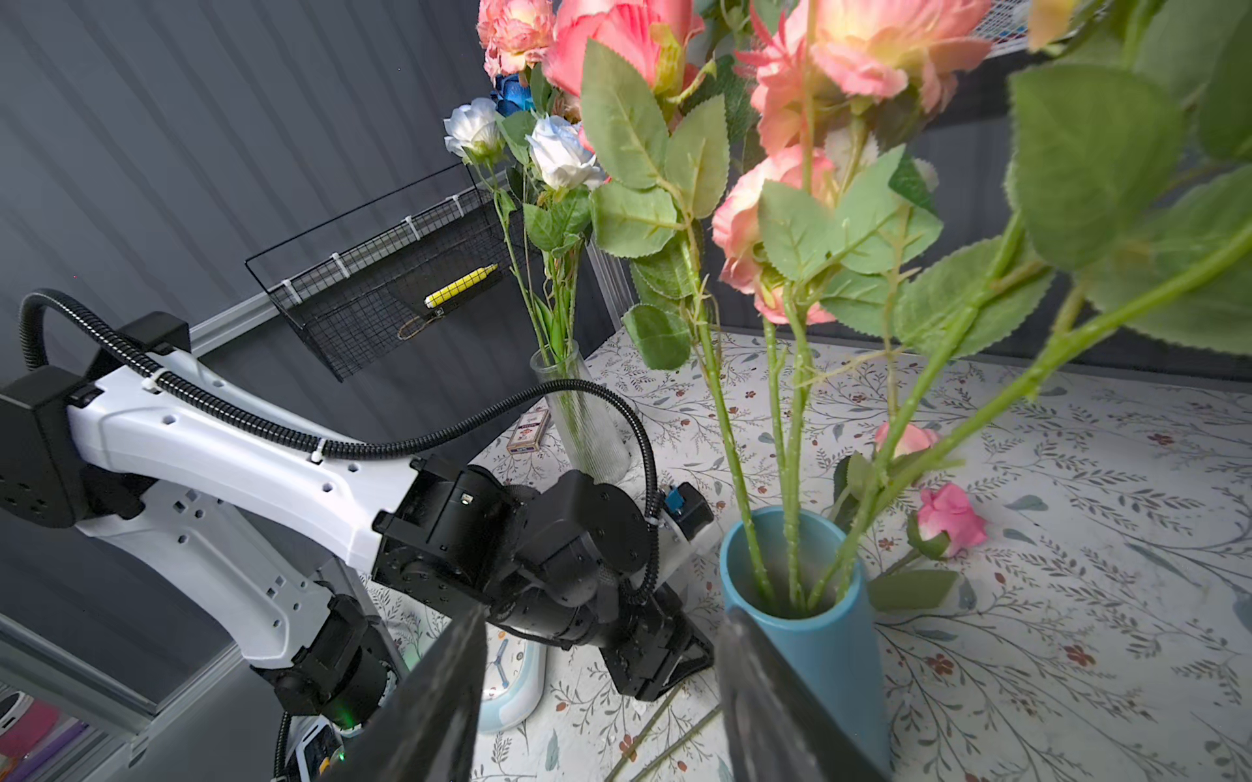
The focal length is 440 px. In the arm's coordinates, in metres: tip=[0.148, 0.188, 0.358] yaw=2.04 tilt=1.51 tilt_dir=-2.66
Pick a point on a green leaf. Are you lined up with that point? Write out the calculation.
Green leaf: at (1097, 123)
Where the gripper would land, going straight down: below the picture
Offset right in the picture ≈ 0.130 m
Offset up in the picture ≈ 0.048 m
Picture right, in the arm's axes = (cos(yaw), sin(yaw)) = (cos(2.04), sin(2.04)) = (-0.452, 0.892)
Picture up, in the arm's axes = (-sin(yaw), cos(yaw)) = (-0.892, -0.452)
Move = offset right * picture right + offset up * picture up = 0.130 * (-0.452, 0.892) + 0.048 * (-0.892, -0.452) = (-0.102, 0.094) m
New position = tip + move = (0.148, 0.188) + (-0.102, 0.094) = (0.046, 0.282) m
Distance to move = sqrt((-0.102)^2 + 0.094^2) = 0.139 m
Lined up (within 0.02 m)? 0.139 >= 0.02, so no
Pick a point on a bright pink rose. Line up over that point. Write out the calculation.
Bright pink rose: at (945, 514)
Where the gripper would land, going straight down: below the picture
Offset right in the picture ≈ 0.226 m
Offset up in the picture ≈ 0.222 m
Picture right, in the arm's axes = (cos(yaw), sin(yaw)) = (cos(2.04), sin(2.04)) = (-0.452, 0.892)
Picture up, in the arm's axes = (-sin(yaw), cos(yaw)) = (-0.892, -0.452)
Move = offset right * picture right + offset up * picture up = 0.226 * (-0.452, 0.892) + 0.222 * (-0.892, -0.452) = (-0.300, 0.101) m
New position = tip + move = (0.148, 0.188) + (-0.300, 0.101) = (-0.152, 0.289) m
Distance to move = sqrt((-0.300)^2 + 0.101^2) = 0.317 m
Lined up to begin with (within 0.02 m)? 0.317 >= 0.02, so no
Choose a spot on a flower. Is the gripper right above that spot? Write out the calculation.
Flower: at (563, 158)
Where the gripper would land, going straight down: below the picture
Offset right in the picture ≈ -0.010 m
Offset up in the picture ≈ 0.382 m
Picture right, in the arm's axes = (cos(yaw), sin(yaw)) = (cos(2.04), sin(2.04)) = (-0.452, 0.892)
Picture up, in the arm's axes = (-sin(yaw), cos(yaw)) = (-0.892, -0.452)
Move = offset right * picture right + offset up * picture up = -0.010 * (-0.452, 0.892) + 0.382 * (-0.892, -0.452) = (-0.336, -0.182) m
New position = tip + move = (0.148, 0.188) + (-0.336, -0.182) = (-0.188, 0.006) m
Distance to move = sqrt((-0.336)^2 + (-0.182)^2) = 0.382 m
Lined up (within 0.02 m)? 0.382 >= 0.02, so no
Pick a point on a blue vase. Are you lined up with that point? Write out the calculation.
Blue vase: at (828, 644)
Where the gripper would land, going straight down: below the picture
Offset right in the picture ≈ 0.064 m
Offset up in the picture ≈ 0.065 m
Picture right, in the arm's axes = (cos(yaw), sin(yaw)) = (cos(2.04), sin(2.04)) = (-0.452, 0.892)
Picture up, in the arm's axes = (-sin(yaw), cos(yaw)) = (-0.892, -0.452)
Move = offset right * picture right + offset up * picture up = 0.064 * (-0.452, 0.892) + 0.065 * (-0.892, -0.452) = (-0.087, 0.028) m
New position = tip + move = (0.148, 0.188) + (-0.087, 0.028) = (0.061, 0.216) m
Distance to move = sqrt((-0.087)^2 + 0.028^2) = 0.091 m
Lined up (within 0.02 m)? 0.091 >= 0.02, so no
